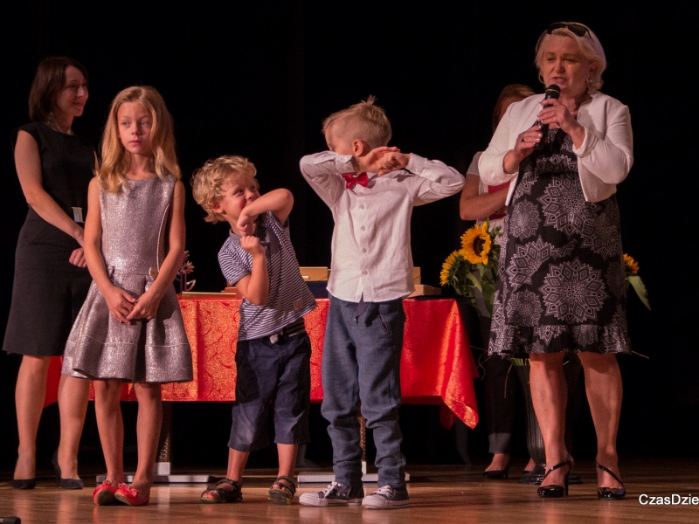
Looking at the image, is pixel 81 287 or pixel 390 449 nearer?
pixel 390 449

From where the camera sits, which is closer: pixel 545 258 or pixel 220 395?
pixel 545 258

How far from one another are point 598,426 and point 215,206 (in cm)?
131

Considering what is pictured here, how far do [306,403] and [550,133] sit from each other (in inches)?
42.8

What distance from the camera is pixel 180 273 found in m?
7.30

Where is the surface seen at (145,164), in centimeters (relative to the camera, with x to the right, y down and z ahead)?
(-60, -29, 571)

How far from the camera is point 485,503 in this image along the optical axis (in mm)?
5266

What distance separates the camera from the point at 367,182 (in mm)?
5301

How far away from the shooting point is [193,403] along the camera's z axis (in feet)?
31.2

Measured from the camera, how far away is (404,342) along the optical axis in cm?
688

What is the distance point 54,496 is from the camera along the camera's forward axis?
589 centimetres

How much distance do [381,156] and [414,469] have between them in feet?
12.0

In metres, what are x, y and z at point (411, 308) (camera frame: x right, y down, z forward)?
(0.22, 0.17, 6.90)

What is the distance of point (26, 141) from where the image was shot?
678 cm

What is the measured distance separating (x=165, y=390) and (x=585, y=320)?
2.17m

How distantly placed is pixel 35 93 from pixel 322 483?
5.75 feet

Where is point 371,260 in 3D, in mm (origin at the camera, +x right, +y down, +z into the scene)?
(59, -3, 5141)

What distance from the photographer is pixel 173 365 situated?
5.39 m

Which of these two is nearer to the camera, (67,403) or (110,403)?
(110,403)

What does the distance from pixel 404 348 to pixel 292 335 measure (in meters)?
1.26

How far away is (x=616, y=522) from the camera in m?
4.27
